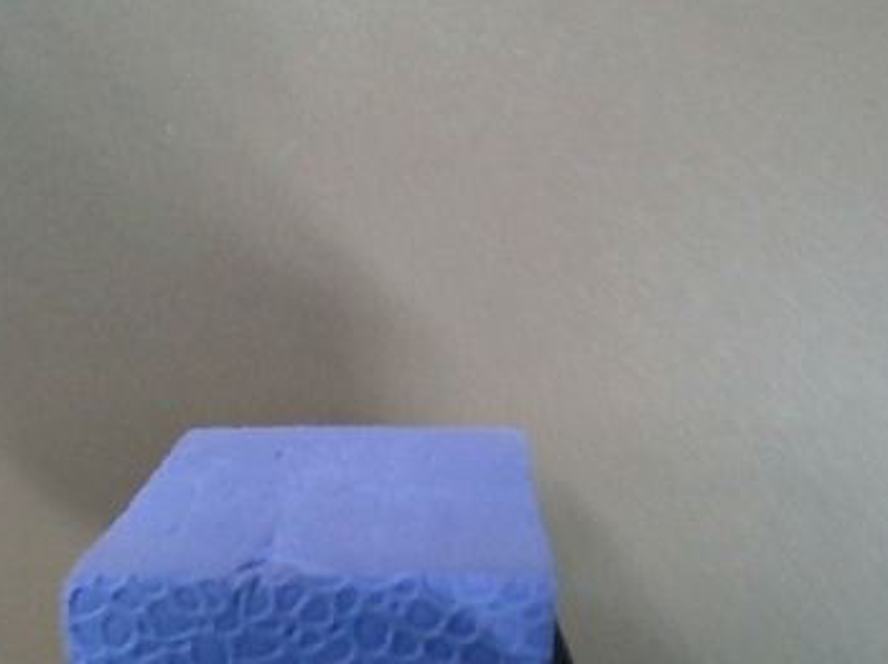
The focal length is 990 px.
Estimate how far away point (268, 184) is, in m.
0.219
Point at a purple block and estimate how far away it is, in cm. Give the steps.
Location: (311, 614)
Edge pixels: (68, 638), (551, 650)
Size in the image = √((551 - 68)² + (650 - 638)²) = 483 px
Real size ≈ 5.6 cm
Distance = focal length × real size / size in the image = 990 × 5.6 / 483 = 11.5 cm
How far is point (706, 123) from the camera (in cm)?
21.2
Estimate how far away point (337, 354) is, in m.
0.223
